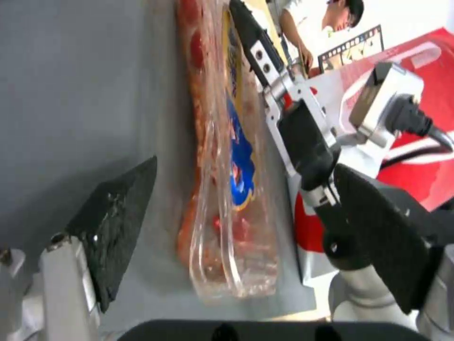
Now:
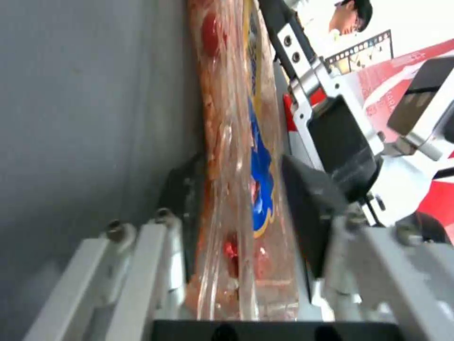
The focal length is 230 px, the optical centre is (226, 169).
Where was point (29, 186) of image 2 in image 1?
[72, 165]
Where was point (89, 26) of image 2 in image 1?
[105, 51]
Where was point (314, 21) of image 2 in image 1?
[307, 19]
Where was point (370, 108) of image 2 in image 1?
[349, 101]
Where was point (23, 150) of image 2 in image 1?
[68, 141]
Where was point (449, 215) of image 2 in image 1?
[418, 193]
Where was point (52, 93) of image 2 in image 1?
[83, 101]
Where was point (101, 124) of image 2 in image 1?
[116, 123]
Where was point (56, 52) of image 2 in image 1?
[84, 73]
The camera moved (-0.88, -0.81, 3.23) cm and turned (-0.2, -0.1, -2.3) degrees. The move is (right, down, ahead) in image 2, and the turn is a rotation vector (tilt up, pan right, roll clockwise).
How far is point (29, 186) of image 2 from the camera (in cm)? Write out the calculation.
Same point in image 1: (72, 165)
Lens distortion: small
Without the rotation = (72, 165) rotated by (0.2, 0.1, 2.3) degrees = (73, 158)
Shift in x = 73 − 29 = 44 px
Pixels from centre = 73 − 226 = -153 px
Depth = (focal length × move right − pixels from centre × move ahead) ÷ shift = (230 × (-0.88) − (-153) × 3.23) ÷ 44 = (-202.4 − (-494.19)) ÷ 44 = 291.79 ÷ 44 = 6.6 cm
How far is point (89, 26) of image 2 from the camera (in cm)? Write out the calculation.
Same point in image 1: (105, 51)
Lens distortion: small, but non-square pixels can throw off triangulation
Estimated depth ≈ 9.3 cm
